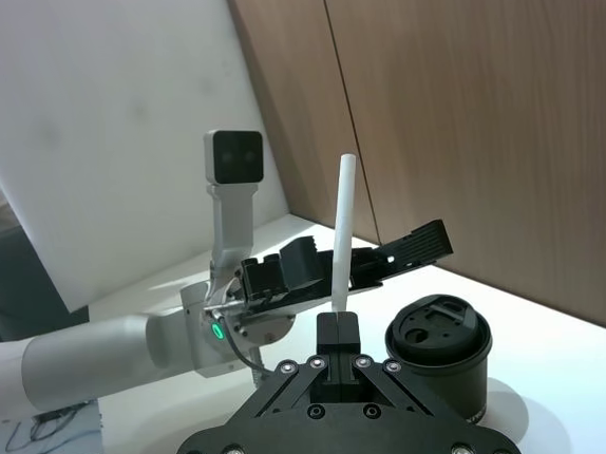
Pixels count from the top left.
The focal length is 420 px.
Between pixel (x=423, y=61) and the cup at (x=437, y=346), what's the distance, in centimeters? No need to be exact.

35cm

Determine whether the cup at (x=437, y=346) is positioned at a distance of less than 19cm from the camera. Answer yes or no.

No.

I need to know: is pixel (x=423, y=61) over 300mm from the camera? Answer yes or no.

Yes.

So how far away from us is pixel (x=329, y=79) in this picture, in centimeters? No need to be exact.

69cm or so.

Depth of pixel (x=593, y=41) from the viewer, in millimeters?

Its depth is about 335mm.

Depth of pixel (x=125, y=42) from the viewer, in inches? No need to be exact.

Looks like 32in.

